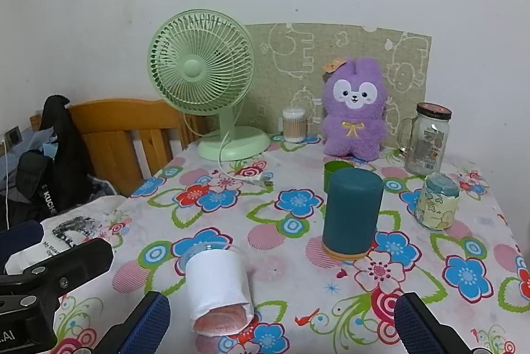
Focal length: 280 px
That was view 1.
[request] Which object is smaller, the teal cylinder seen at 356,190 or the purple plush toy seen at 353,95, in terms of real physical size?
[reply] The teal cylinder.
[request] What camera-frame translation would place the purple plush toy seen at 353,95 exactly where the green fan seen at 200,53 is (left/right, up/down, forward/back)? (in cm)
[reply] Left by 29.1 cm, then up by 4.1 cm, then back by 10.1 cm.
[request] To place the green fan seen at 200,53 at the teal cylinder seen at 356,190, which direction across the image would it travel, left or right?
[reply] Right.
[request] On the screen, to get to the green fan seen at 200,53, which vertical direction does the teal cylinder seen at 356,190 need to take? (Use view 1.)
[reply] Up.
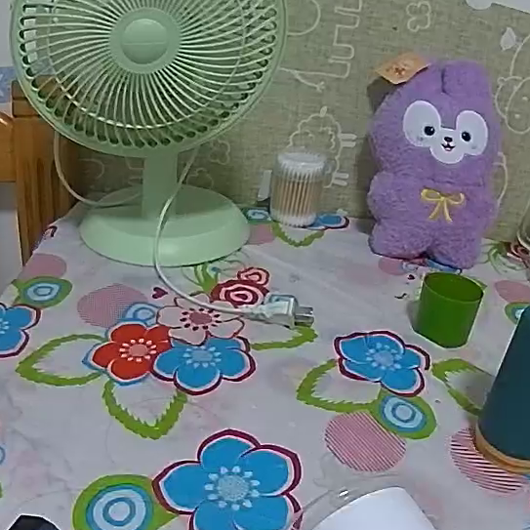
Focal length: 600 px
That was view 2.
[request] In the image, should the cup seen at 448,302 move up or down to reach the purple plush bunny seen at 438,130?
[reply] Up.
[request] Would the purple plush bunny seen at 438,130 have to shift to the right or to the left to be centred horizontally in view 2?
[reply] Left.
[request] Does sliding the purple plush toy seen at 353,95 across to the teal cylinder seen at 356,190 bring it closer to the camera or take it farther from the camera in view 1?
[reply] Closer.
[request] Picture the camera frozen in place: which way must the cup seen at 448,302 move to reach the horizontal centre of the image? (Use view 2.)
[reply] Left.
